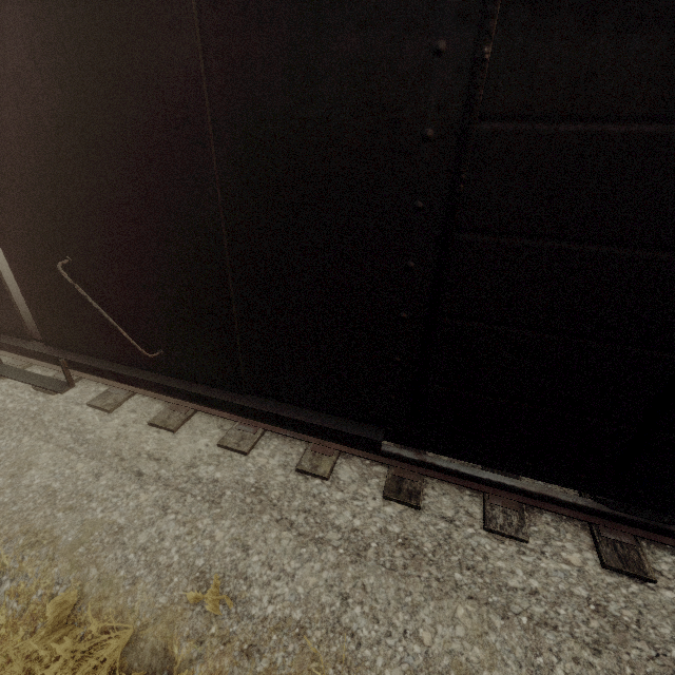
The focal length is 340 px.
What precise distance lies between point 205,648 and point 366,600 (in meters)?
1.30

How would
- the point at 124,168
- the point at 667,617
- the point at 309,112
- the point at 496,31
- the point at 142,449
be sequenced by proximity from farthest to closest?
the point at 142,449 > the point at 667,617 > the point at 124,168 > the point at 309,112 > the point at 496,31

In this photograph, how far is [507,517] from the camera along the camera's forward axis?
10.9 feet

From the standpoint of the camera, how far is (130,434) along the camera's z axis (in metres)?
4.21

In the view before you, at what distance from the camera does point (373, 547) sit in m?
3.18

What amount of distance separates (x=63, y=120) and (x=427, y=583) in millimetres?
4531

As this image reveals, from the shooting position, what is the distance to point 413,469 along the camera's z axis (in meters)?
3.75

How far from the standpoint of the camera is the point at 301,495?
3.55m

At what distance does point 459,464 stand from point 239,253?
10.1 feet

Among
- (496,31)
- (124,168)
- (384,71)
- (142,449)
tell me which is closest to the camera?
(496,31)

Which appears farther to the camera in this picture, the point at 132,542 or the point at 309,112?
the point at 132,542

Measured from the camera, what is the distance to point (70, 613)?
2.89 meters

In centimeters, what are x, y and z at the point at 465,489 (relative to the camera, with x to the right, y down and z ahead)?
(138, 164, 364)

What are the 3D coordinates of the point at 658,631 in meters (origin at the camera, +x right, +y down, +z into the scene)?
(2.51, 2.30, 2.64)

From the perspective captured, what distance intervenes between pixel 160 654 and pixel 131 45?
13.8ft

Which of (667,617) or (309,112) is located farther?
(667,617)

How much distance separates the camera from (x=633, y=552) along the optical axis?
306 cm

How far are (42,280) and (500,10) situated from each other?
12.7ft

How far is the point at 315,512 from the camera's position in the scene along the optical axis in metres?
3.41

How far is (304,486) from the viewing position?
3615mm

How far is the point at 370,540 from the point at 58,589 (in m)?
2.80

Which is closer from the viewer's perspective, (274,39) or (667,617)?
(274,39)

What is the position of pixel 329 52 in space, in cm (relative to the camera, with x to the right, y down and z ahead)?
(-4, -140, 166)
